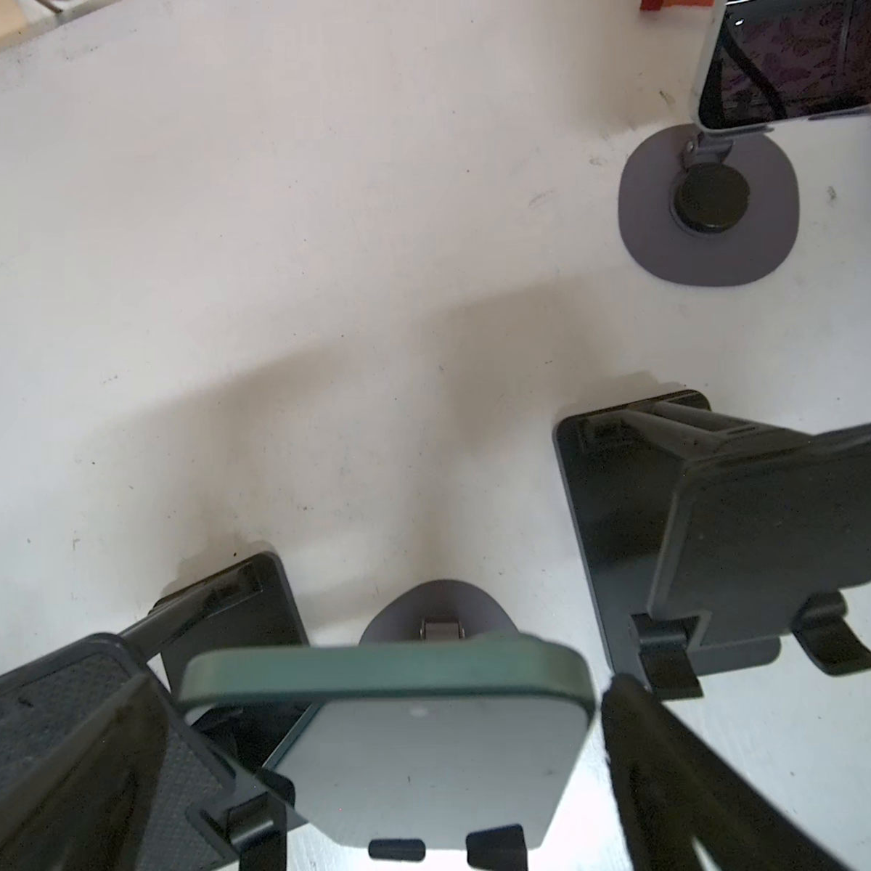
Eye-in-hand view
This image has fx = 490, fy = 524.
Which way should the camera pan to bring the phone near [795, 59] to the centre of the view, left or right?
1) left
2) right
2
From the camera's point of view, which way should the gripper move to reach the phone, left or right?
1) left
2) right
2
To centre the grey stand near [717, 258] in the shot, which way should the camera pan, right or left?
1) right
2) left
1
